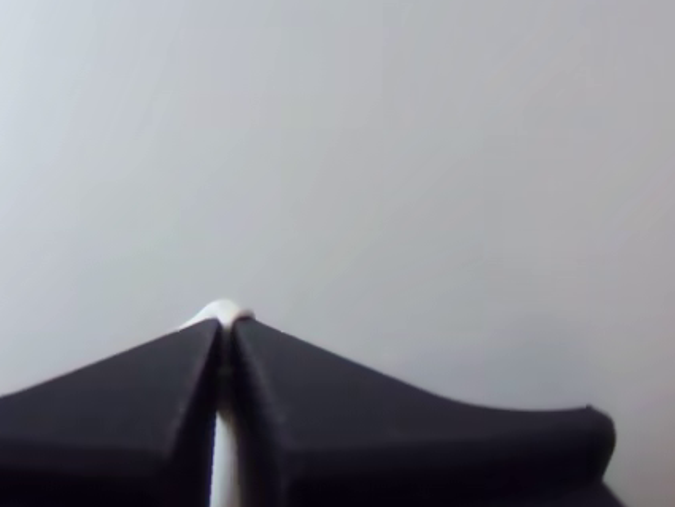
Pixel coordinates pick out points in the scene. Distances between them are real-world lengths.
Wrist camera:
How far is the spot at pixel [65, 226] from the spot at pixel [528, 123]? ~39.9 cm
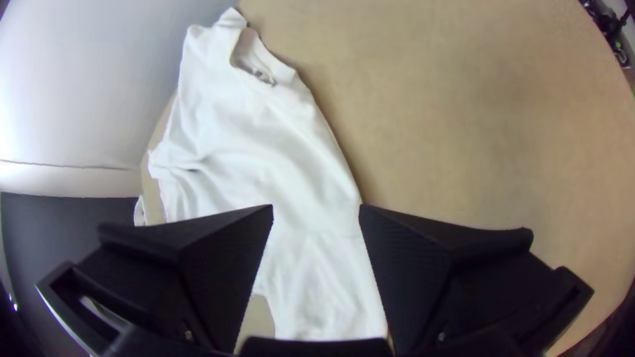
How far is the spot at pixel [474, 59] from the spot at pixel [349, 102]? ~14.0 cm
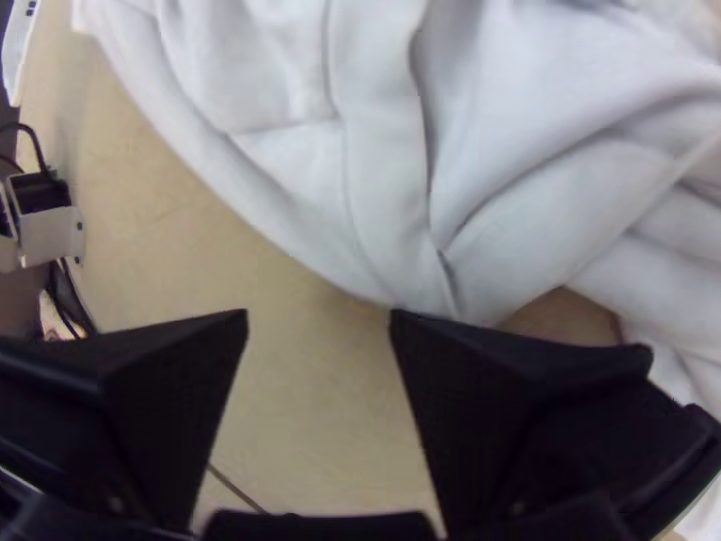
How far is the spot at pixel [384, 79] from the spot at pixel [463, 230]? ~4.9 cm
